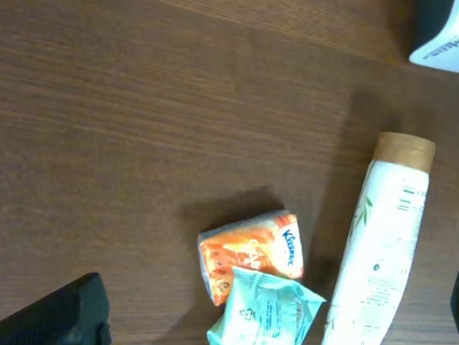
What vertical correction in the tool frame aligns the tool tip with the green bag at 261,329? In inches, please. Count up as positive.
=> -5.5
Would moving the gripper 4 in in its pointing direction leave it still before the orange pack?
=> yes
how far till the fingertips are even with the green bag at 261,329
In inches, please.
=> 4.0
Should you shift left or right to be lined up with the orange pack?
=> left
Is the green bag at 261,329 further left than the gripper is?
=> yes
